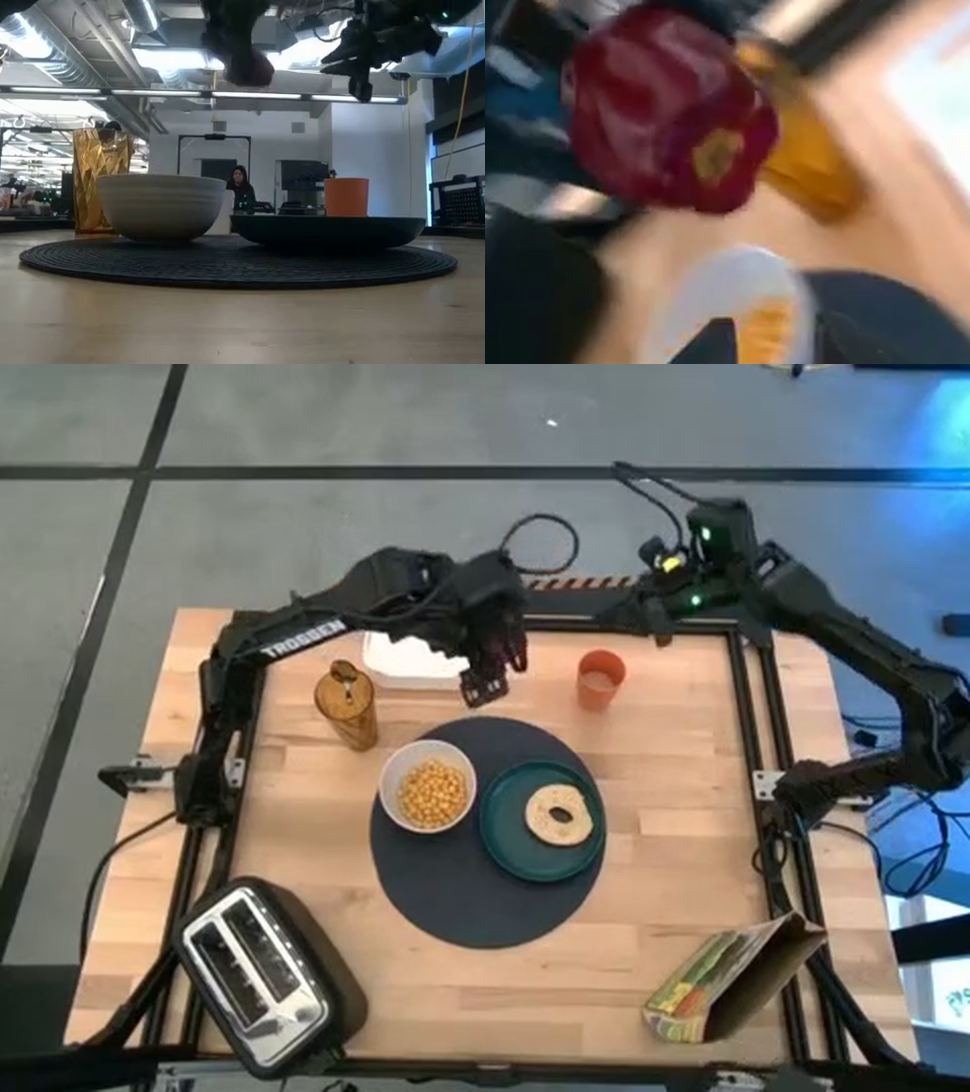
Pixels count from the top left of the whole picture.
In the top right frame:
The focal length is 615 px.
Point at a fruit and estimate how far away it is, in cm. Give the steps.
Position in the image: (667, 109)
Endpoints: (565, 64), (763, 163)
Apparent size = √((763 - 565)² + (163 - 64)²) = 221 px
Physical size ≈ 7.3 cm
Depth = focal length × physical size / apparent size = 615 × 7.3 / 221 = 20.3 cm
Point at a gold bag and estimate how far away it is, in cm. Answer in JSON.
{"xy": [804, 147], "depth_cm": 47.0}
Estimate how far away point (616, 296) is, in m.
0.711
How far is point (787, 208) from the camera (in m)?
0.594
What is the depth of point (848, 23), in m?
0.676
